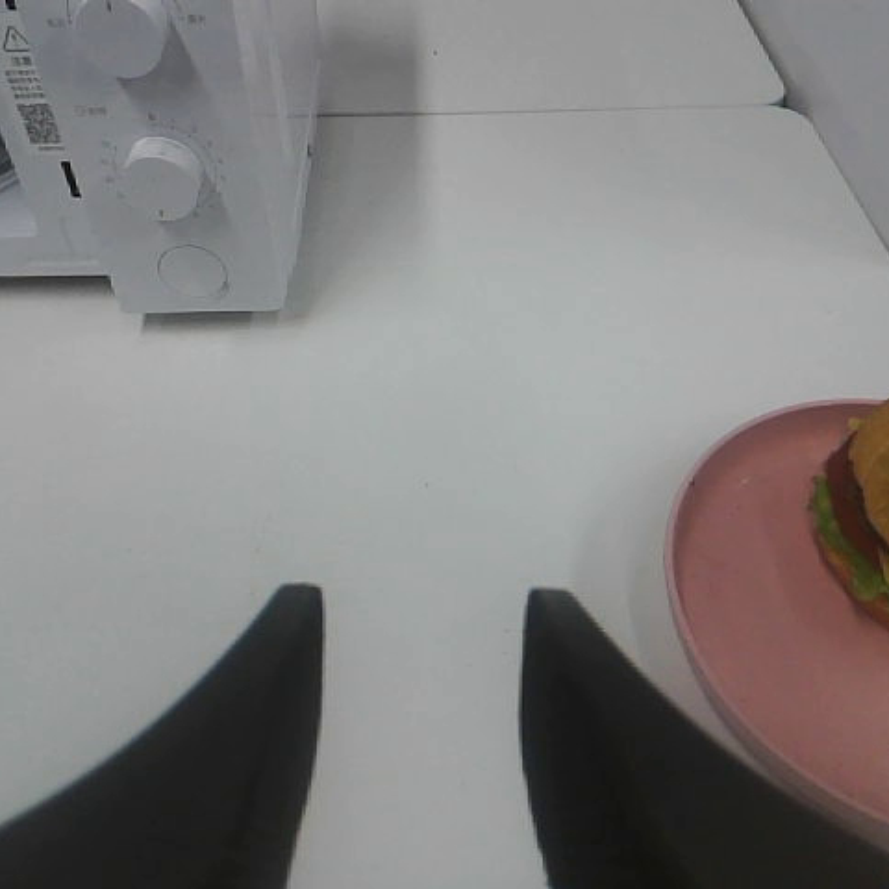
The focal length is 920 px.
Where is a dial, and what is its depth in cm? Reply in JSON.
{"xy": [121, 32], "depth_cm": 35.2}
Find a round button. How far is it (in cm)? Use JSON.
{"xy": [191, 269], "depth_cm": 43.9}
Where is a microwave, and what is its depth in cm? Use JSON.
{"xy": [125, 139], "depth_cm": 39.0}
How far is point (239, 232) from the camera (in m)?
0.428
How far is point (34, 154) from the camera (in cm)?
41.1
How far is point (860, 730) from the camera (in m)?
0.325
